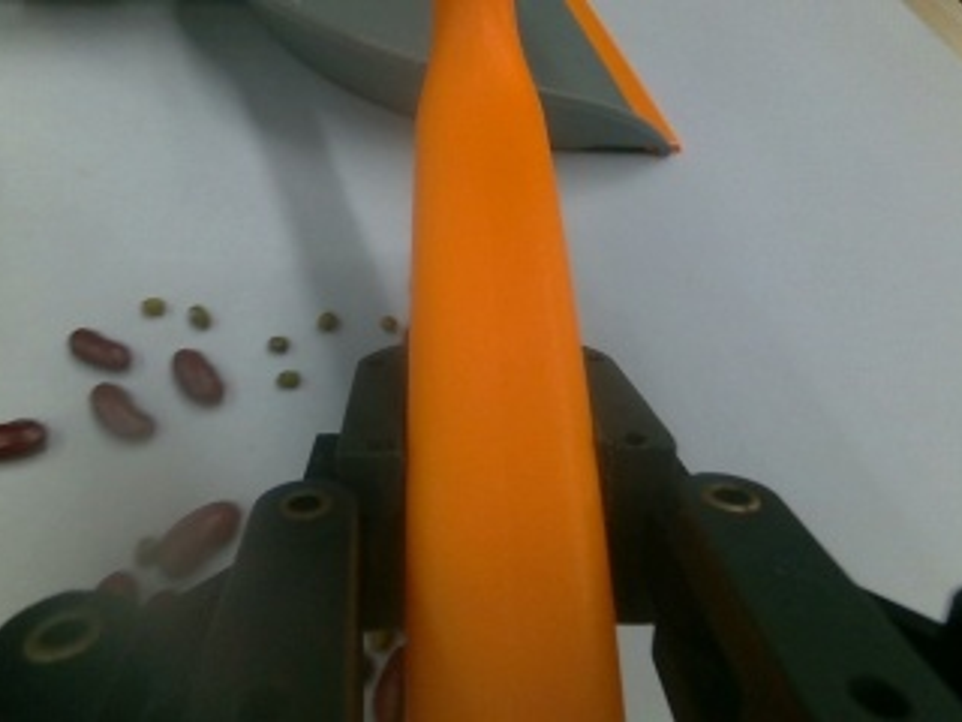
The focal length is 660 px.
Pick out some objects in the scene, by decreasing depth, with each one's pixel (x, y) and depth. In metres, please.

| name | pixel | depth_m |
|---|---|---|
| gray dustpan | [377, 49] | 0.183 |
| red kidney bean | [91, 347] | 0.144 |
| red kidney bean | [193, 374] | 0.144 |
| red kidney bean | [115, 410] | 0.137 |
| red kidney bean | [205, 530] | 0.126 |
| red kidney bean | [121, 585] | 0.119 |

